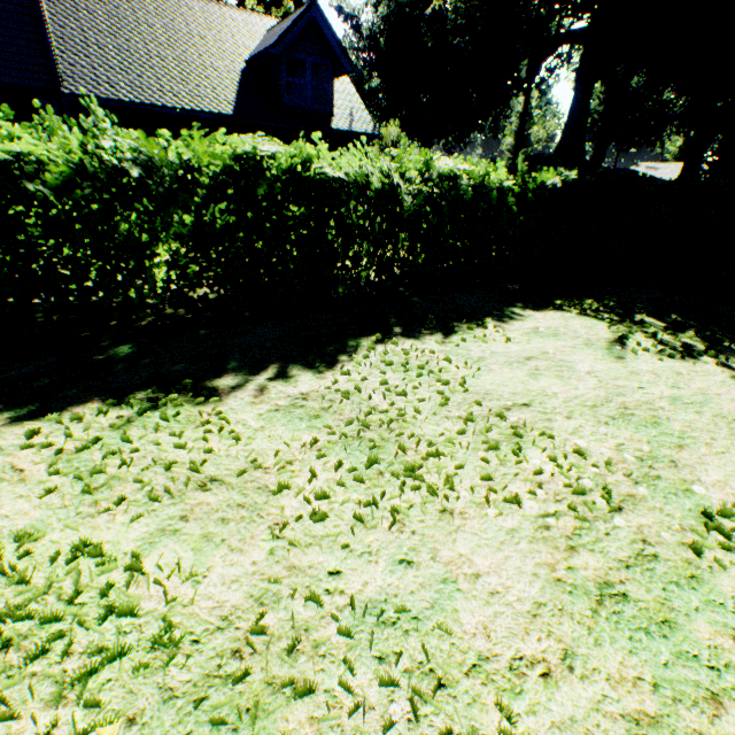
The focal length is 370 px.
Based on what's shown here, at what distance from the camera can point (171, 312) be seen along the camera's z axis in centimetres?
556

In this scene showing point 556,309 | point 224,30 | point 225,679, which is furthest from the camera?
point 224,30

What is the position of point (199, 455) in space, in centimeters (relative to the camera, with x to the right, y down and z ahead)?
(-139, 73, 304)

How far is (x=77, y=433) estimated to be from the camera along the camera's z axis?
3.02 meters

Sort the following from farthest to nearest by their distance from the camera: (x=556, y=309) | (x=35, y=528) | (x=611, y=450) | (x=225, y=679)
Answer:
(x=556, y=309) → (x=611, y=450) → (x=35, y=528) → (x=225, y=679)

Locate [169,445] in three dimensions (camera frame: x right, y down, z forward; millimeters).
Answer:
(-1657, 648, 3074)

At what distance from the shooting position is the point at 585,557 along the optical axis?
2.29m

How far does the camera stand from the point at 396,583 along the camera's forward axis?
2.22 meters

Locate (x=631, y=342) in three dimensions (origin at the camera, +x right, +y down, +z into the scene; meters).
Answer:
(3.93, -0.37, 5.48)

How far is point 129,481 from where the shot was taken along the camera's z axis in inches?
108

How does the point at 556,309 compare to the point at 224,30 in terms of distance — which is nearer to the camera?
the point at 556,309

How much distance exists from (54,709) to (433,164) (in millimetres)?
7391

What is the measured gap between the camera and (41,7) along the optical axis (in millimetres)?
9328

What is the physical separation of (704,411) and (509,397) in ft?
6.66

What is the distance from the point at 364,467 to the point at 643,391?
3.40m

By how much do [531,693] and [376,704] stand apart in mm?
728

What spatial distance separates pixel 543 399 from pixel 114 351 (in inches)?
193

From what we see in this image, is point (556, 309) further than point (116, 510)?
Yes

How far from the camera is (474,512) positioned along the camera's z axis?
2662 mm

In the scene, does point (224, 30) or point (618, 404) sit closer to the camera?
point (618, 404)

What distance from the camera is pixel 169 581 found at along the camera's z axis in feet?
7.12

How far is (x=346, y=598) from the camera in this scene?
2150 mm

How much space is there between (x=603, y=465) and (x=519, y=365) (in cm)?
174
